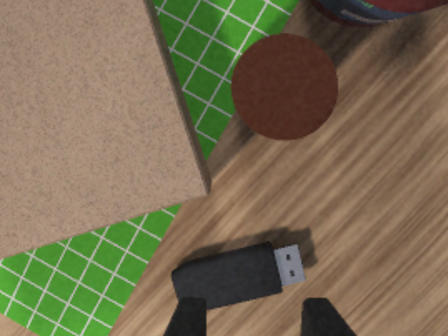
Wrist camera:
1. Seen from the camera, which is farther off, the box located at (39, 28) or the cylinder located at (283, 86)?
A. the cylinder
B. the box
B
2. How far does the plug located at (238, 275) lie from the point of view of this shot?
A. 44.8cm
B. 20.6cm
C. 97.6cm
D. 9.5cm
B
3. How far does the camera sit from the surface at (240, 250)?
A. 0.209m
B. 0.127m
A
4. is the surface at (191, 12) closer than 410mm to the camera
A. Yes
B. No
A
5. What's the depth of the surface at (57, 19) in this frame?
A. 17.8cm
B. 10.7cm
A
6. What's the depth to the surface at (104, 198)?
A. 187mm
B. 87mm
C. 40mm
A
